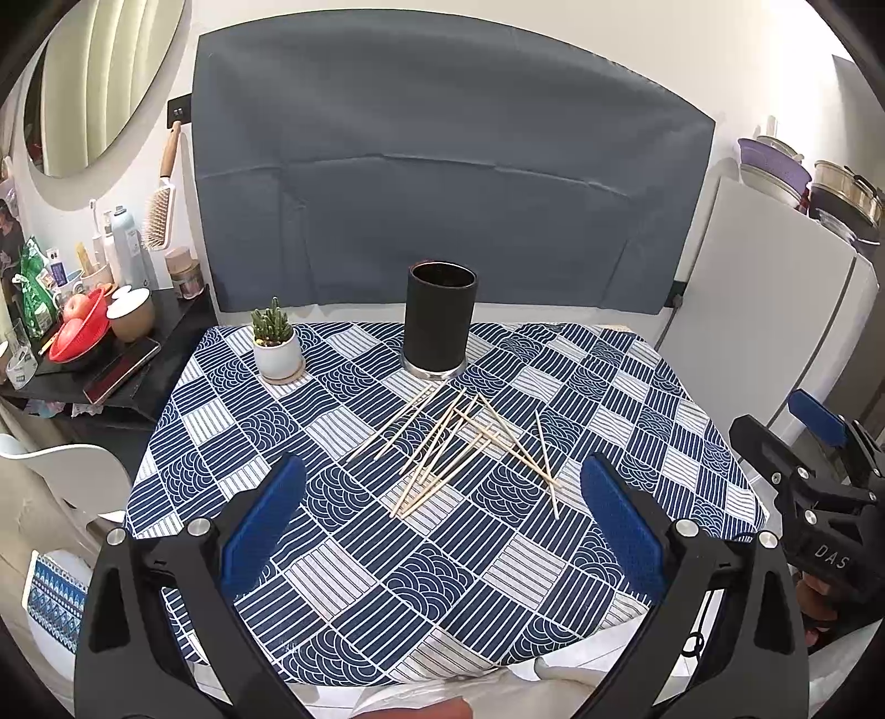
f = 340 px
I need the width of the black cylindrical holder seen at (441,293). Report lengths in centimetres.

About 10 cm, judging by the image.

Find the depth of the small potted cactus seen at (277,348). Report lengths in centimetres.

The small potted cactus seen at (277,348) sits about 46 cm away.

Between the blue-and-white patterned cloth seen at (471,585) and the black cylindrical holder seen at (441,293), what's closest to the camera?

Should be the blue-and-white patterned cloth.

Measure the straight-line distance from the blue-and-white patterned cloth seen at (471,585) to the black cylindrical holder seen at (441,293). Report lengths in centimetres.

The distance is about 37 cm.

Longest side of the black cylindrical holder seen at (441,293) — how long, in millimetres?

Around 191 mm long.

